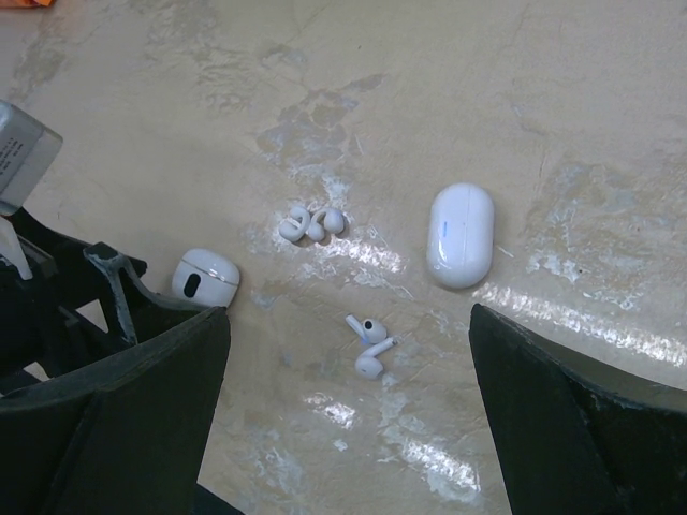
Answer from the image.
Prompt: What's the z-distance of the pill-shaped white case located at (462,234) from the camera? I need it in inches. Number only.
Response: 10.1

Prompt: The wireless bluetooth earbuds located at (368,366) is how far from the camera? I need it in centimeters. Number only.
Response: 27.1

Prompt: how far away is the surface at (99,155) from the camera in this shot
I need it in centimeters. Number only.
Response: 41.9

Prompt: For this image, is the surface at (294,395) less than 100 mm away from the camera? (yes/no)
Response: no

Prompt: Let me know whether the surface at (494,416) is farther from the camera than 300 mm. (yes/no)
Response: no

